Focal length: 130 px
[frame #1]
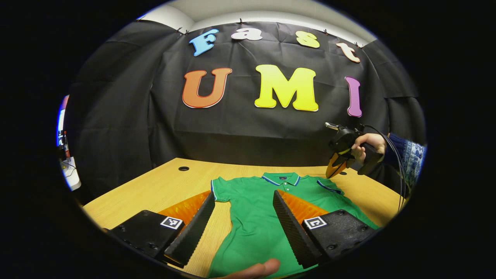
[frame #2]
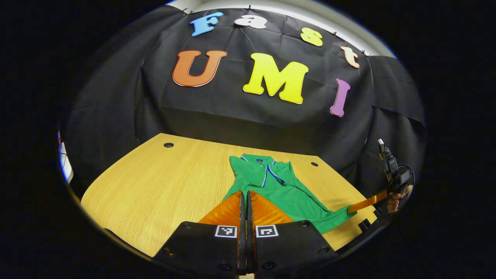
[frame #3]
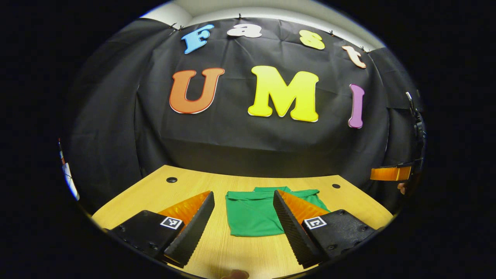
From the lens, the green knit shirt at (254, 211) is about 32.9cm away.
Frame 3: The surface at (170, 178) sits 46.9cm from the camera.
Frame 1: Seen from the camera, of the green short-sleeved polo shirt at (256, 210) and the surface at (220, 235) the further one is the green short-sleeved polo shirt at (256, 210).
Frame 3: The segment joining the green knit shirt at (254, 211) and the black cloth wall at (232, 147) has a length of 33.9cm.
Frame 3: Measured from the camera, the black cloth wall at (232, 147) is 57.5cm away.
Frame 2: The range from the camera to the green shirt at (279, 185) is 38.6cm.
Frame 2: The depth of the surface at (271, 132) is 68.6cm.
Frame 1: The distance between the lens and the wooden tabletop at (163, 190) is 30.7cm.
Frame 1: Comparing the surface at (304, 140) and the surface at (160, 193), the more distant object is the surface at (304, 140).
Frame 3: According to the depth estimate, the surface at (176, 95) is 54.1cm from the camera.
